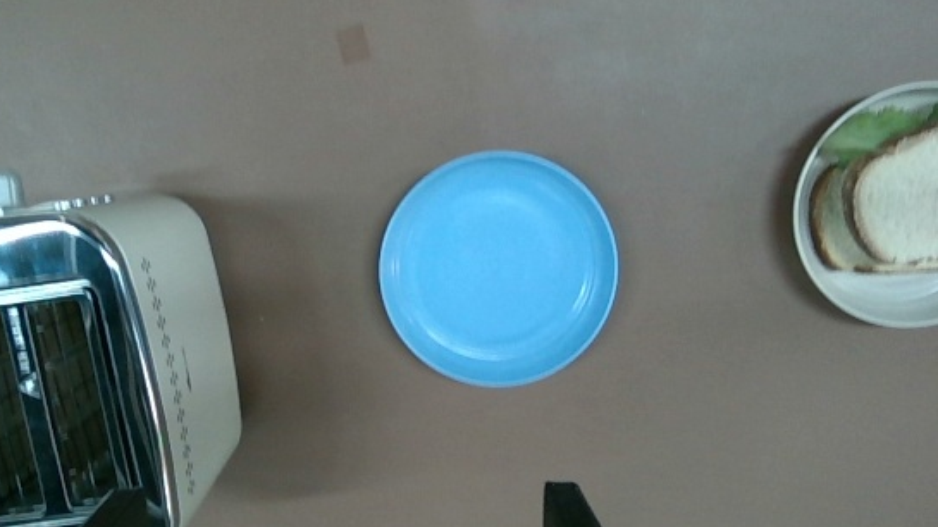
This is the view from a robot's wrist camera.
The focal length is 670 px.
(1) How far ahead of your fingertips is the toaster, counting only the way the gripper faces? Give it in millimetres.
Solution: 269mm.
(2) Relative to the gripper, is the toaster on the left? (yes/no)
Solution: Yes.
